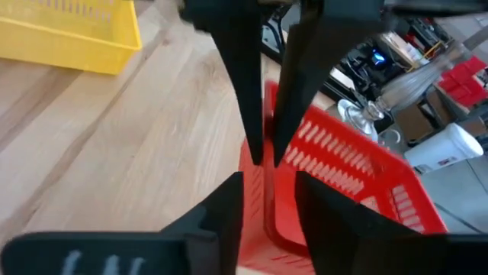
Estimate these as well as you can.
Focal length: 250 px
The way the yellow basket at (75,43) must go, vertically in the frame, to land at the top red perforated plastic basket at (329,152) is down.
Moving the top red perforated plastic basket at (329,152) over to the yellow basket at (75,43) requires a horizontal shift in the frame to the left.
